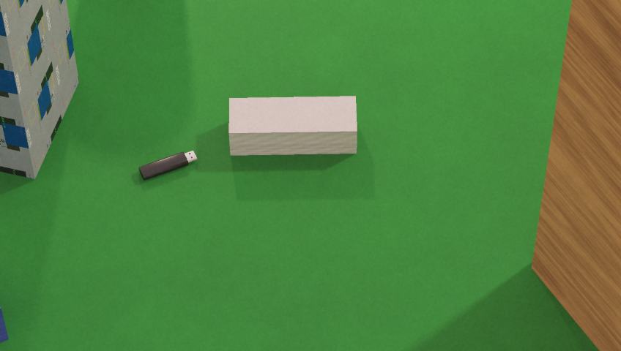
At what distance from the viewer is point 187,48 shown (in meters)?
1.383

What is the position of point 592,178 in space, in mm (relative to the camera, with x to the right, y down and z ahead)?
(166, 2, 1129)

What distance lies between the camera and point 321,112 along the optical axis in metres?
1.314

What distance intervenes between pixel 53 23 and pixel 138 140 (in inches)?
4.24

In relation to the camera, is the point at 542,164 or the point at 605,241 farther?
the point at 542,164

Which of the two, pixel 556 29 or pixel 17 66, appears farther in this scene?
pixel 556 29

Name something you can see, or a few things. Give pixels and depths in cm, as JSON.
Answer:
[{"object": "plug", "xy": [166, 164], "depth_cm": 131.1}]

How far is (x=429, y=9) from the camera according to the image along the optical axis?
55.30 inches

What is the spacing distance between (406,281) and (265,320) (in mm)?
97

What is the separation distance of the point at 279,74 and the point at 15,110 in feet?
0.681

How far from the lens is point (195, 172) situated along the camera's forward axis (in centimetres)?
131.4

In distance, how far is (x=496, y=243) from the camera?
50.25 inches

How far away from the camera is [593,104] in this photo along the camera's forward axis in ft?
3.567

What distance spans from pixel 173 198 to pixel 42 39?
0.459ft

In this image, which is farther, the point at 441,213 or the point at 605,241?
the point at 441,213

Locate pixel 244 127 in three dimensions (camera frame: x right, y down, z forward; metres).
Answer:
(-0.045, -0.033, 1.306)

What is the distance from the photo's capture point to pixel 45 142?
1317 millimetres

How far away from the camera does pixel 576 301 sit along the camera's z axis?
1.224m
